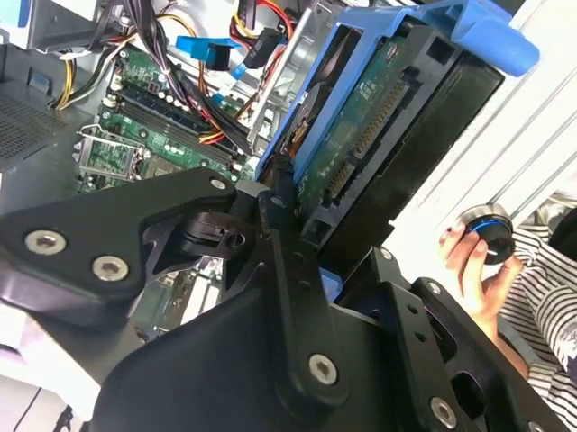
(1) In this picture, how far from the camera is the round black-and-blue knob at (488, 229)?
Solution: 440 mm
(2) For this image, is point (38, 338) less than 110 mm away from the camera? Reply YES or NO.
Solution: YES
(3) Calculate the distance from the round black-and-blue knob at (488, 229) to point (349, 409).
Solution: 445 mm
